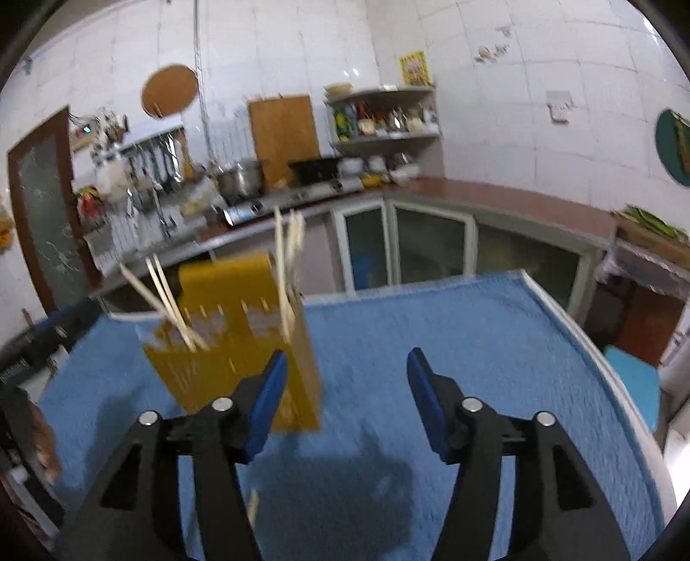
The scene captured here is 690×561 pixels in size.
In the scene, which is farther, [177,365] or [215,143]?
[215,143]

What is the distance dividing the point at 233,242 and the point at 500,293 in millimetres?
1020

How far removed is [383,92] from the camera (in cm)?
137.3

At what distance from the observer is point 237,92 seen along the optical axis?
4.018ft

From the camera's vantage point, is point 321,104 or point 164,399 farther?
point 321,104

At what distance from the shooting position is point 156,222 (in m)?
1.24

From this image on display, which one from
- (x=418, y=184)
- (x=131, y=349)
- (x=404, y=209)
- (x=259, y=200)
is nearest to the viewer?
(x=131, y=349)

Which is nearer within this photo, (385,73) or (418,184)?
(418,184)

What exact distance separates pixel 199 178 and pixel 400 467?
1.61 m

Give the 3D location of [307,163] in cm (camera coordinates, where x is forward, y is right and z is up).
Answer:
(128.4, -19.9, 62.6)

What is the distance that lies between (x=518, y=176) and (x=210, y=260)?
161.9 cm

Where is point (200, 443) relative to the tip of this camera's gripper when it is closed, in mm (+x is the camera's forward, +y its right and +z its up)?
(-75, -40, -7)

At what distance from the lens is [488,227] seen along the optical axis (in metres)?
0.91

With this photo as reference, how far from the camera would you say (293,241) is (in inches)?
9.42

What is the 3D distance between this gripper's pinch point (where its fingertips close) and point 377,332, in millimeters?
250

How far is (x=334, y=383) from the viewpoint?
300 millimetres

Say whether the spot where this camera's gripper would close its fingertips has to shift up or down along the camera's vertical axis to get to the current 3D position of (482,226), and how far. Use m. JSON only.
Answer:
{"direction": "up", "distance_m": 0.259}

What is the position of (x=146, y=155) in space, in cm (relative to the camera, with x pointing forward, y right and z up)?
(105.1, -112.4, 72.0)

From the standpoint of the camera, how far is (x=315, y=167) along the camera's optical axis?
1301 mm

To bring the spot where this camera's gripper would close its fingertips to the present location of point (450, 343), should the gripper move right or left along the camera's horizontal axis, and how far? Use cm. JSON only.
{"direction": "right", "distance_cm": 13.9}

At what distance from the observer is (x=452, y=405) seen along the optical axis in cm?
7.6

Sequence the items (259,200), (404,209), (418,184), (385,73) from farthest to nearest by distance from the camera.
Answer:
(385,73) > (418,184) > (404,209) > (259,200)

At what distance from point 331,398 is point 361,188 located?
124.7cm

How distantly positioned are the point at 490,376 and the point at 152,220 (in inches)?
66.14

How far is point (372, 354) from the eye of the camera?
33.7 cm

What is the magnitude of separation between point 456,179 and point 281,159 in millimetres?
1125

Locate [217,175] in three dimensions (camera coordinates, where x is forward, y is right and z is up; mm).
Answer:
(1101, -616, 521)
